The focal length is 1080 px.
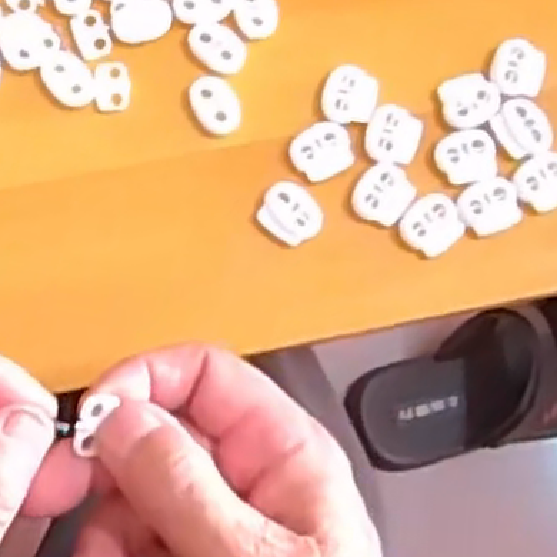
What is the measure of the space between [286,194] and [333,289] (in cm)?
3.8

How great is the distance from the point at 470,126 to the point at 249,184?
8.5 cm

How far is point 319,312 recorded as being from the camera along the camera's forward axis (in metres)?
0.389

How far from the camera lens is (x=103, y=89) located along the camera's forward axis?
38.9cm

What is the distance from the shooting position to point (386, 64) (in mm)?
404

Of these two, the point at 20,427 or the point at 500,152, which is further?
the point at 500,152

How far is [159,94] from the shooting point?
1.286 feet

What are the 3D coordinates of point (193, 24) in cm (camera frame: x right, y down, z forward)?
(-3.2, -9.5, 39.8)

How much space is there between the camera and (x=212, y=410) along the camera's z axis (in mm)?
332

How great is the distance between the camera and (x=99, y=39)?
0.393 metres

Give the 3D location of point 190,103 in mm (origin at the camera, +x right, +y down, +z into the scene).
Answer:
(-32, -64, 391)

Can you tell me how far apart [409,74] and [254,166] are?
0.069 m

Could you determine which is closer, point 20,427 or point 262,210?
point 20,427

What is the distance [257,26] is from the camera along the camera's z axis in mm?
400

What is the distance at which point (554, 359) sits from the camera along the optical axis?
33.03 inches

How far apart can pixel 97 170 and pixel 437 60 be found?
13.4cm

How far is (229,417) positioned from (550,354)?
21.66 inches

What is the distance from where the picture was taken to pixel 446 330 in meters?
0.859

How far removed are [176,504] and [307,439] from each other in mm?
47

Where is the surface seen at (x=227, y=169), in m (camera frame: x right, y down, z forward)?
(-0.018, -0.040, 0.390)
